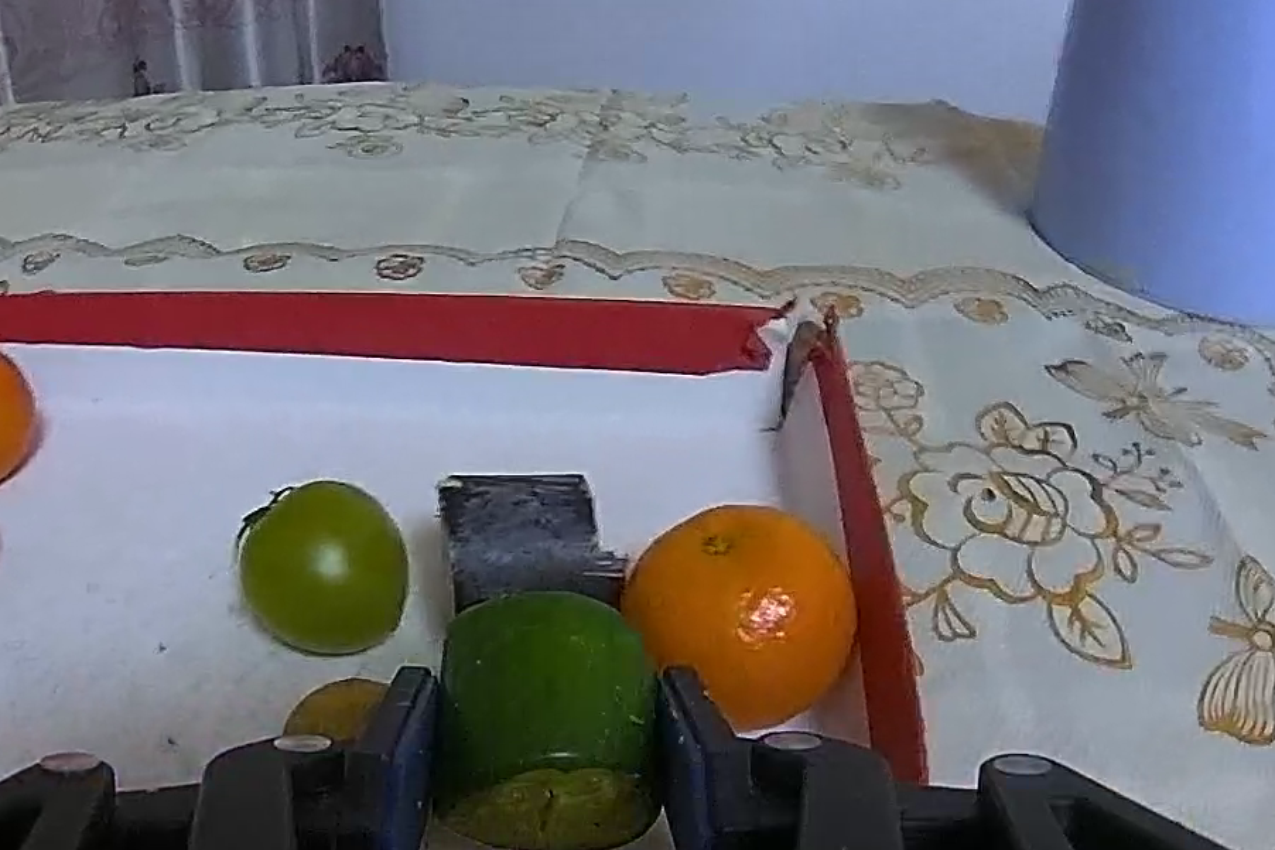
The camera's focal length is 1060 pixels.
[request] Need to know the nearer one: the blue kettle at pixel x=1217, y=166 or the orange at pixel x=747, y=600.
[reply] orange
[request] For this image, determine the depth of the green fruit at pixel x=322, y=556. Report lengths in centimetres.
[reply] 20.6
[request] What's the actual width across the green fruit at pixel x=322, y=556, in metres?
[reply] 0.035
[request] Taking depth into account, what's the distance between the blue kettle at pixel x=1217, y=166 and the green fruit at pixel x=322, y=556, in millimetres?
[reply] 360
